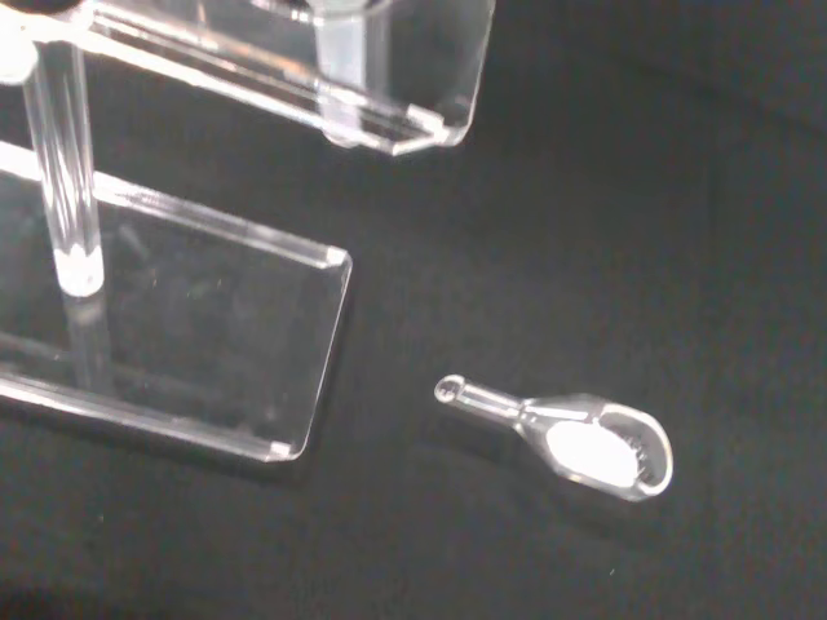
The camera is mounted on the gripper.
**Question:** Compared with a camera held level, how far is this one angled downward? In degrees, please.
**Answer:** About 59°.

